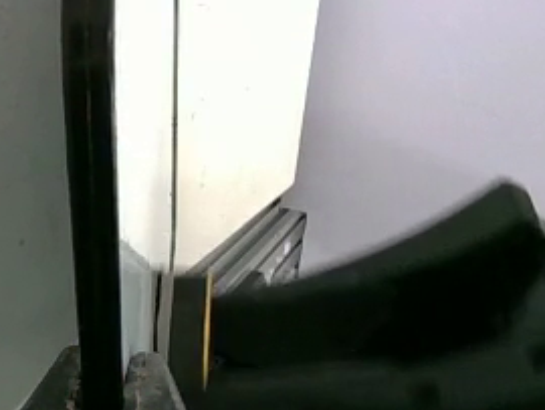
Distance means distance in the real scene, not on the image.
How far from pixel (323, 392) is pixel (190, 25)?
235 millimetres.
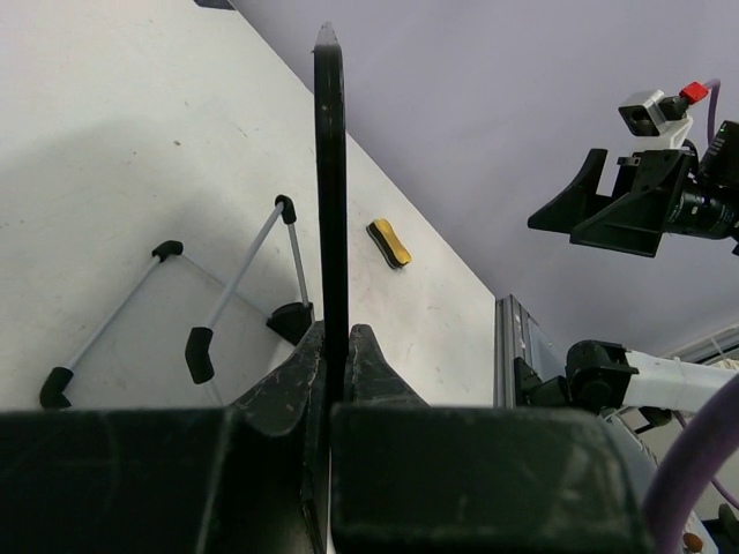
How far from pixel (290, 359) is pixel (418, 359)?
436 millimetres.
